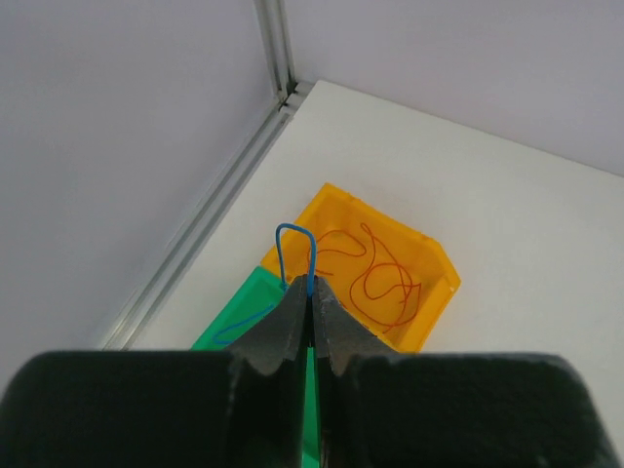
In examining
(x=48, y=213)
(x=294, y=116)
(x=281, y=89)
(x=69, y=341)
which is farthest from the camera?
(x=281, y=89)

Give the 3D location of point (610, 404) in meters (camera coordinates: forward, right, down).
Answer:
(0.374, 0.302, 0.162)

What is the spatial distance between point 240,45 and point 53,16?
259mm

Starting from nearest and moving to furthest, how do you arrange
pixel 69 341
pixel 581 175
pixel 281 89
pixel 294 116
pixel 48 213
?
pixel 48 213, pixel 69 341, pixel 581 175, pixel 294 116, pixel 281 89

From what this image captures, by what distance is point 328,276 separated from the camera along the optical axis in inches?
17.95

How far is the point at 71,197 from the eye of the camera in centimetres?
37.8

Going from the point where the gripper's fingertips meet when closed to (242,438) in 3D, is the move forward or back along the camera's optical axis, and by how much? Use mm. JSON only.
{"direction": "back", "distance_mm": 114}

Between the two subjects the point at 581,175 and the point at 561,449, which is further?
the point at 581,175

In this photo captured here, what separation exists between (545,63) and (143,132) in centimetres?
44.9

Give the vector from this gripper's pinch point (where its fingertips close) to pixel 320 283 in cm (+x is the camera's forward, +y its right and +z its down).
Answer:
(-1.4, 0.6, -0.2)

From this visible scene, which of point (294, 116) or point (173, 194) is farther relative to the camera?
point (294, 116)

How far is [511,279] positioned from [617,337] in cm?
11.9

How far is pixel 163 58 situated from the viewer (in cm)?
40.7

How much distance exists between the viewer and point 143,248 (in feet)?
1.66

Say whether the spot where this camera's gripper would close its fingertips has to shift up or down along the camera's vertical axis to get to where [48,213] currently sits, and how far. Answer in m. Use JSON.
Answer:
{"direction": "up", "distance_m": 0.044}

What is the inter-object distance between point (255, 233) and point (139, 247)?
0.503ft

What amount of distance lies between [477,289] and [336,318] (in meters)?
0.39

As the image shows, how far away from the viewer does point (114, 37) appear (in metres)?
0.35

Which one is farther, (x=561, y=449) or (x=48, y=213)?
(x=48, y=213)

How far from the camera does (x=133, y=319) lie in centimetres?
48.4

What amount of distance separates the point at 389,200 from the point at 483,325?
188 millimetres

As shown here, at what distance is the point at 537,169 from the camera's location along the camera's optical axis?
494 mm

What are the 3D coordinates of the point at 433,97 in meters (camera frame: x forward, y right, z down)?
(0.523, 0.172, -0.200)

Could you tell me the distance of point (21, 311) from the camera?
0.38 meters

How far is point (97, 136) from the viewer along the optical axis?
374mm

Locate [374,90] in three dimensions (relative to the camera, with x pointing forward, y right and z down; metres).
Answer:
(0.566, 0.098, -0.226)

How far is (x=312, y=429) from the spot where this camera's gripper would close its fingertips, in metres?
0.05
